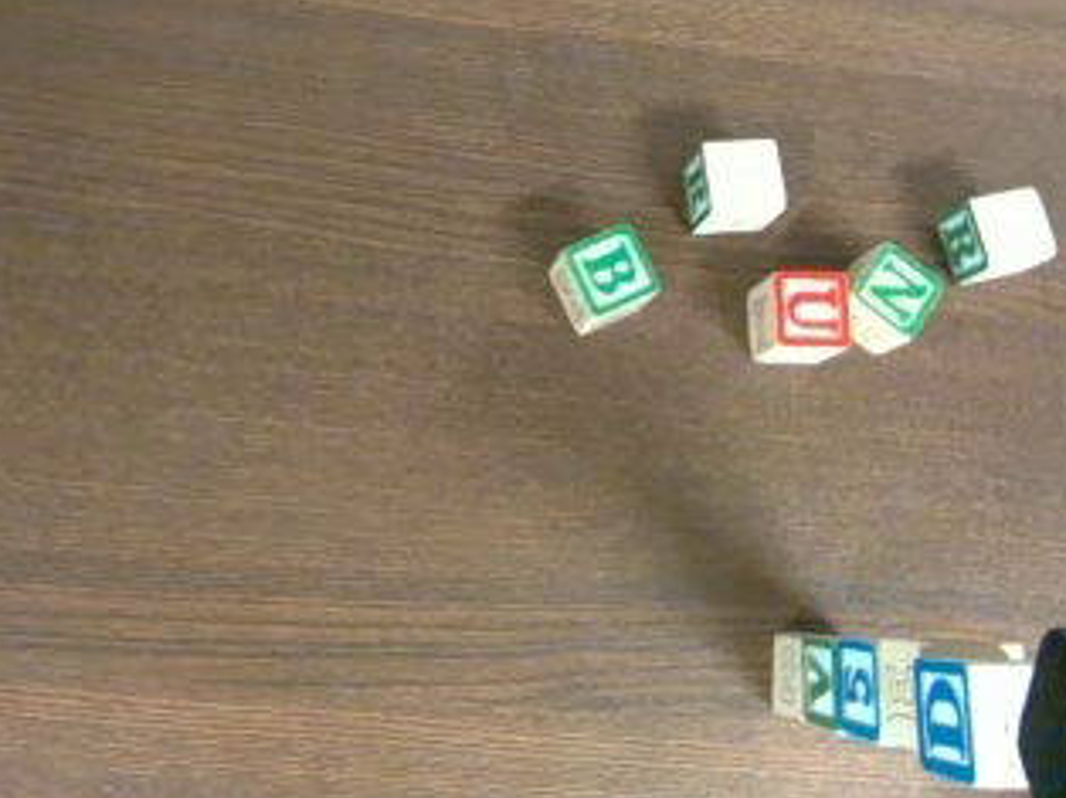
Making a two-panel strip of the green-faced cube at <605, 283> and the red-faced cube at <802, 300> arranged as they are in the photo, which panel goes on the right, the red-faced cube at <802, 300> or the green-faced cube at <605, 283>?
the red-faced cube
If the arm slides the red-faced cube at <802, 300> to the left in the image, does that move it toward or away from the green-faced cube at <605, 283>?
toward
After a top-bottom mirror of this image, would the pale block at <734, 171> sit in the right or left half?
right
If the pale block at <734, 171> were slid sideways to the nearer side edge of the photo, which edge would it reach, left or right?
right
